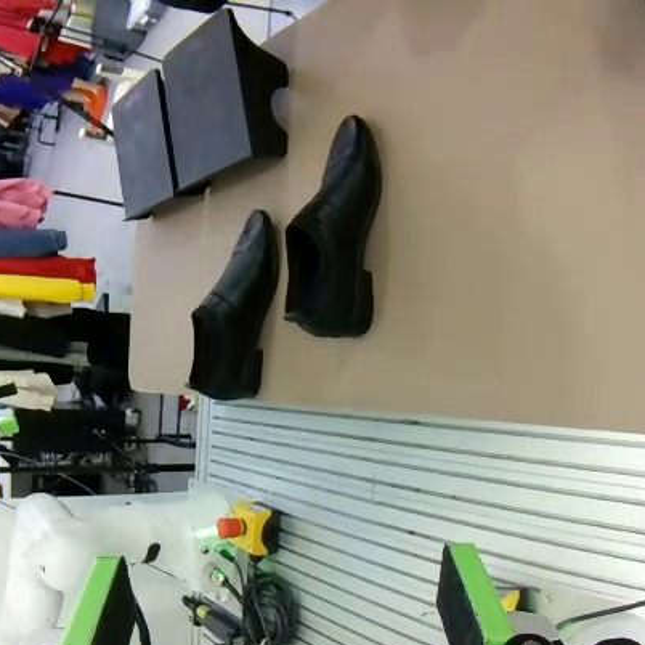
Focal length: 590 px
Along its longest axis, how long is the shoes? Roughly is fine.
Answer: 266 millimetres
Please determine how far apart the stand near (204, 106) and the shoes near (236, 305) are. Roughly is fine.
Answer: 331 millimetres
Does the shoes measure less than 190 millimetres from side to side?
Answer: Yes
